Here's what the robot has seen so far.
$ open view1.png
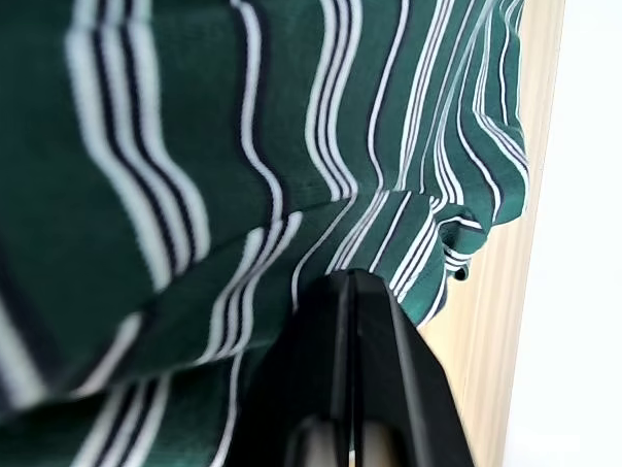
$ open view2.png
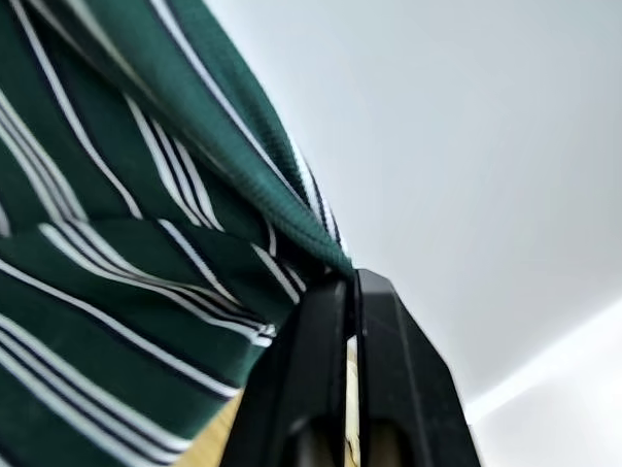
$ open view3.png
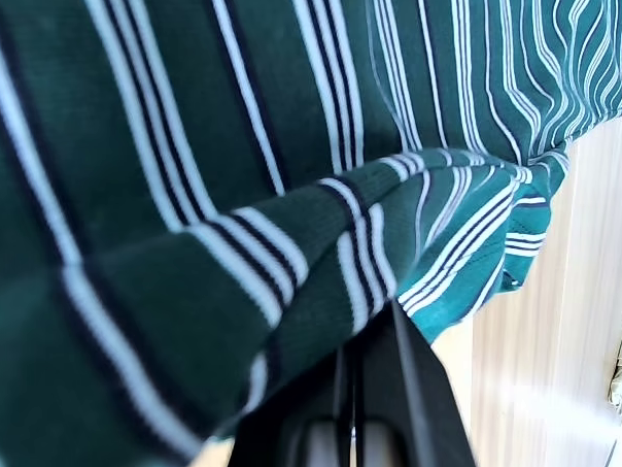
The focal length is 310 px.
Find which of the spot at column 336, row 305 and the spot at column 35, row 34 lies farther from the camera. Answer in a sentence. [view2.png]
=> As for the spot at column 336, row 305 and the spot at column 35, row 34, the farther away is the spot at column 35, row 34.
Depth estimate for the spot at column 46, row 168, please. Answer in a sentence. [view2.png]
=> The depth of the spot at column 46, row 168 is 5.8 inches.
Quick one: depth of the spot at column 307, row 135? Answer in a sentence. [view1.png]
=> The spot at column 307, row 135 lies at roughly 2.8 inches from the camera.
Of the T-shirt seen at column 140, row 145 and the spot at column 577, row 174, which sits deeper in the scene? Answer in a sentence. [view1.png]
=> Given the T-shirt seen at column 140, row 145 and the spot at column 577, row 174, the farther one from the lens is the spot at column 577, row 174.
